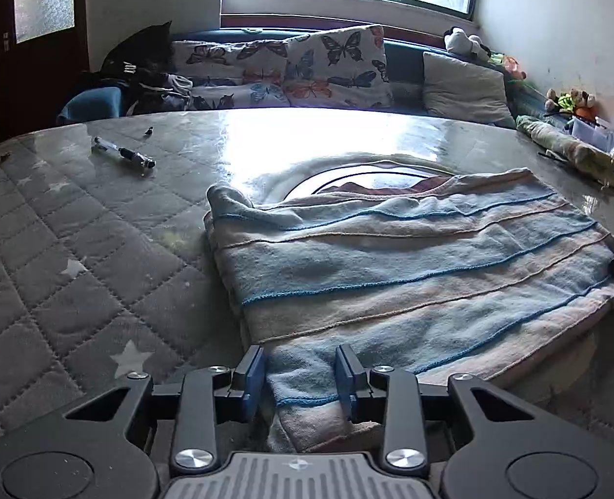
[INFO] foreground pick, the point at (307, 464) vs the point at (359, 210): the point at (307, 464)
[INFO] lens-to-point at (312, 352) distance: 168 millimeters
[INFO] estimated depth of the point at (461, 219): 306 millimeters
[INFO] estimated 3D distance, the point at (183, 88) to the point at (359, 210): 1449 millimeters
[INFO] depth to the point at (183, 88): 1418 millimeters
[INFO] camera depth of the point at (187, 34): 1661 millimeters
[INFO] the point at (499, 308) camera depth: 214 millimeters
